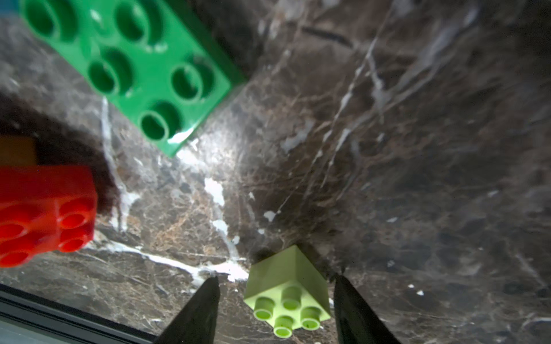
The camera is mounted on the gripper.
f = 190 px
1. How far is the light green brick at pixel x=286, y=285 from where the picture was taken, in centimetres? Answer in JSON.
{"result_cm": 8.7}
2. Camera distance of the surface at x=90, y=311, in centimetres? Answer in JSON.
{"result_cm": 15.8}
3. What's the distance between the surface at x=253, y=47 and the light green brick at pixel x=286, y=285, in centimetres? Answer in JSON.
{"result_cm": 9.0}
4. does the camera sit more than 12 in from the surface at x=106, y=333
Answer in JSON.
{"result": false}
